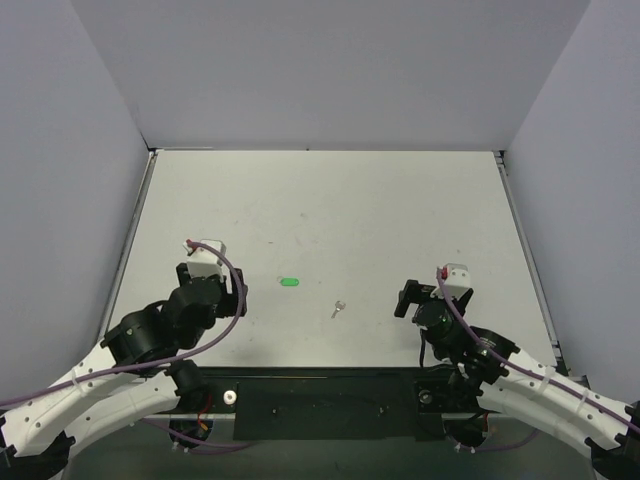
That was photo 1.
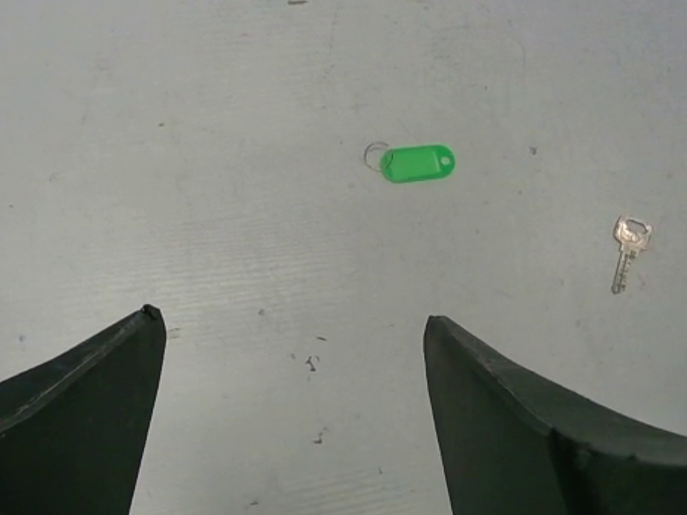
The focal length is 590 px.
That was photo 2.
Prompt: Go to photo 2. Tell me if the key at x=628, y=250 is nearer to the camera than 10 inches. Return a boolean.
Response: false

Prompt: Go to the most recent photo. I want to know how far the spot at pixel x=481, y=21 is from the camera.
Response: about 15.9 inches

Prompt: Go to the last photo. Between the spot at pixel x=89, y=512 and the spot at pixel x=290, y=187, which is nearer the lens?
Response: the spot at pixel x=89, y=512

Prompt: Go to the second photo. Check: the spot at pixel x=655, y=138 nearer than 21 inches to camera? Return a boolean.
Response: true

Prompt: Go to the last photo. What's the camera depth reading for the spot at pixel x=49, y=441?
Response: about 3.4 inches

